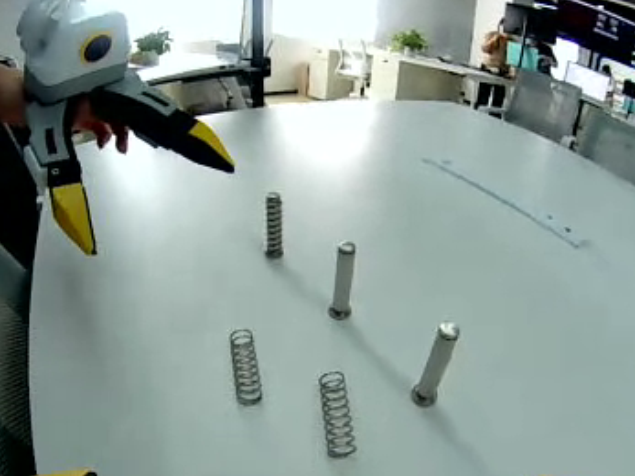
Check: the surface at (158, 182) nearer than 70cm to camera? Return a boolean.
True
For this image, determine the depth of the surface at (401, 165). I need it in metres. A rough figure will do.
0.57m.
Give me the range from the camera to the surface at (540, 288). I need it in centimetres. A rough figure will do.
33cm.
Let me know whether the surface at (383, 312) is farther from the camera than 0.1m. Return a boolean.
True
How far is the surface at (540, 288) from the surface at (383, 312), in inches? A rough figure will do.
7in.
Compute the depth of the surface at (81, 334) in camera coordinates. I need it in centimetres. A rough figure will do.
25cm.
